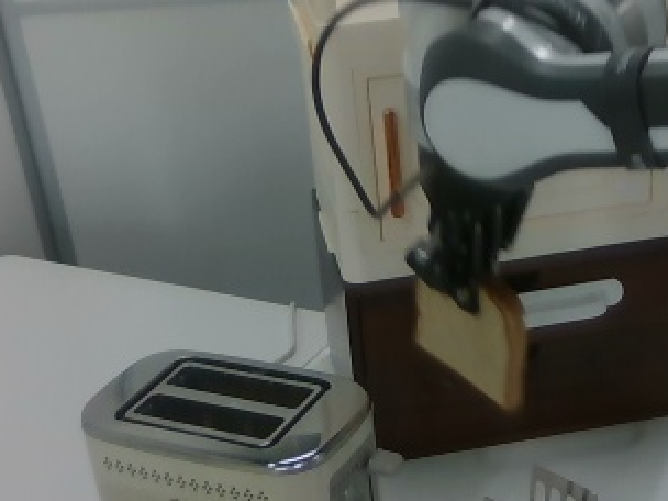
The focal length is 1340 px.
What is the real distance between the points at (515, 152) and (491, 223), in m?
0.254
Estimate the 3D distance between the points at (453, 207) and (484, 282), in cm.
11.6
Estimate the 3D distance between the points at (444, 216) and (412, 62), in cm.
12.6
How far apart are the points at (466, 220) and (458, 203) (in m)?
0.032
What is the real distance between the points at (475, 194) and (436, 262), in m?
0.062
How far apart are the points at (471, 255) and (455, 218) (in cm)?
4.5
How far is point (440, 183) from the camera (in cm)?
97.4
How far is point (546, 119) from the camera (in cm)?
75.9
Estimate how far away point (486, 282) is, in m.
1.085
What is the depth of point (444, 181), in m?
0.970
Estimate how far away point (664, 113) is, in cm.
72.0
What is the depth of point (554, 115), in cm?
75.5
